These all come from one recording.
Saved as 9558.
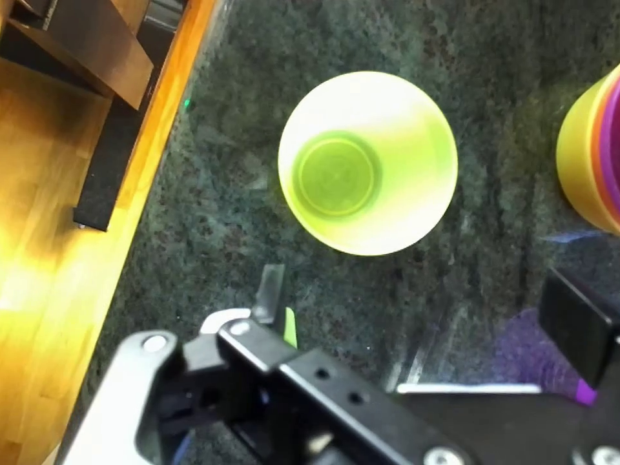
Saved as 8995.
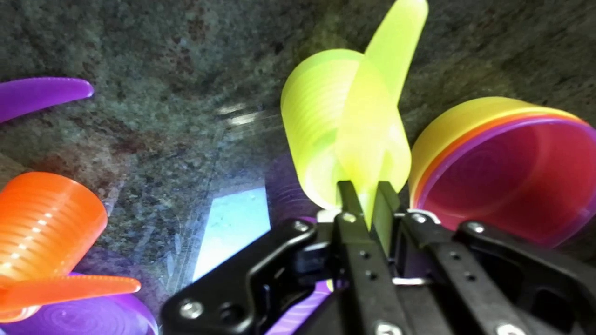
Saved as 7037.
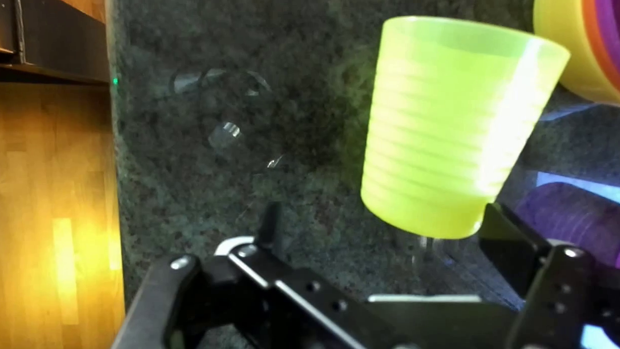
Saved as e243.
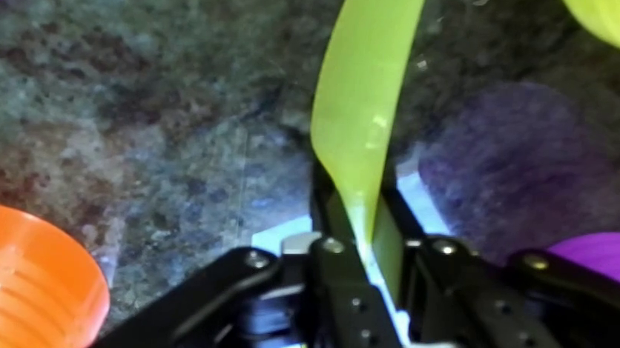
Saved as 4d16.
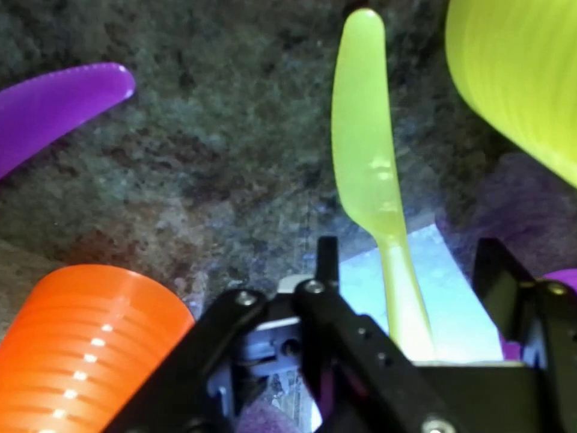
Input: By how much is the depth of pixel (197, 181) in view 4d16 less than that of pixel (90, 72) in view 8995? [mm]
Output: 49 mm
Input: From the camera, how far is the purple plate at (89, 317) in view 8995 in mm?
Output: approx. 357 mm
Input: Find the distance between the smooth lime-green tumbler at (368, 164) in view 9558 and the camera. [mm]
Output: approx. 283 mm
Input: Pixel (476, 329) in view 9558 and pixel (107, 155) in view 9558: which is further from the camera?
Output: pixel (107, 155) in view 9558
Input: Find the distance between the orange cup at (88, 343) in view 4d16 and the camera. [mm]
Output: approx. 168 mm
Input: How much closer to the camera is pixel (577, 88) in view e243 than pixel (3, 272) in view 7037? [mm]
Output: 950 mm
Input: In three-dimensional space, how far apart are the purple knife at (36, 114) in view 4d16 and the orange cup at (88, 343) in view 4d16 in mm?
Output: approx. 82 mm
